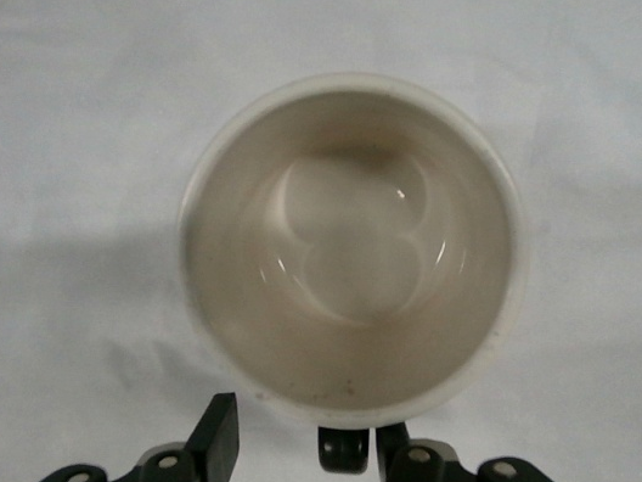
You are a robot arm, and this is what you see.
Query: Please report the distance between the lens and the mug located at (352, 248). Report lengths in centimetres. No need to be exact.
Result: around 19 centimetres
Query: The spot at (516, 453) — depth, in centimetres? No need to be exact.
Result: around 21 centimetres
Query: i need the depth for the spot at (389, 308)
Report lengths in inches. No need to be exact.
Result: around 8 inches
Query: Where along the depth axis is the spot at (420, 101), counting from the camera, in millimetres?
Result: around 186 millimetres
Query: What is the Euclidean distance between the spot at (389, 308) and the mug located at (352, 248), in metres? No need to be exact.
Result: around 0.03 metres
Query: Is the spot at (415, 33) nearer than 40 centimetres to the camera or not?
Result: yes
